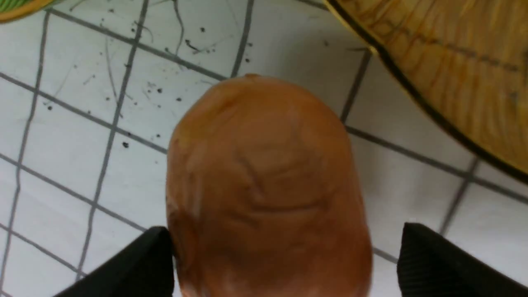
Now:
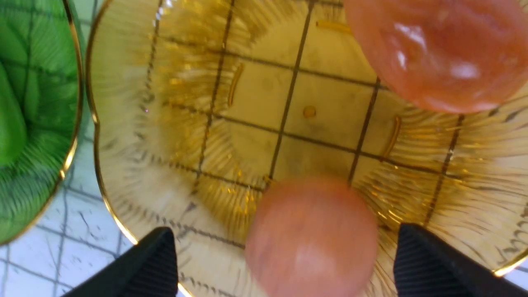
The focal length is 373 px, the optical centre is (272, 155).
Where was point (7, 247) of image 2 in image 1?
[40, 63]
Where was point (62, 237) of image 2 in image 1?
[134, 47]
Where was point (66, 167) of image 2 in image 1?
out of view
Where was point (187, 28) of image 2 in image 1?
out of view
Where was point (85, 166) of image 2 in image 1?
out of view
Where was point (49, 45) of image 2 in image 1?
out of view
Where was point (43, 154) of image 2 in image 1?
out of view
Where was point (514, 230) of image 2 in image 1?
out of view
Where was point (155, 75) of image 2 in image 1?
out of view
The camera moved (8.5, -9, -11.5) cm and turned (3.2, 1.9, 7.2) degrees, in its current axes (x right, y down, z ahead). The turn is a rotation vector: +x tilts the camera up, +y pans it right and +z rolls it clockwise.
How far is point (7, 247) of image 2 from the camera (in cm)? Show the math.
Same point in image 1: (40, 63)
Lens distortion: small
With the camera's turn undone = (40, 63) rotated by (-3.2, -1.9, -7.2) degrees = (16, 114)
Shift in y = 114 - 247 = -133 px
Pixels from centre = 114 - 155 = -41 px
Depth = (focal length · move down - pixels from centre · move ahead) / shift = (373 · (-9) - (-41) · (-11.5)) / (-133) = (-3357 - 471.5) / (-133) = -3828.5 / (-133) = 28.8 cm
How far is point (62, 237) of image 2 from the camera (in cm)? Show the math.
Same point in image 1: (134, 47)
Lens distortion: small
With the camera's turn undone = (134, 47) rotated by (-3.2, -1.9, -7.2) degrees = (110, 87)
Shift in y = 87 - 237 = -150 px
Pixels from centre = 87 - 155 = -68 px
Depth = (focal length · move down - pixels from centre · move ahead) / shift = (373 · (-9) - (-68) · (-11.5)) / (-150) = (-3357 - 782) / (-150) = -4139 / (-150) = 27.6 cm
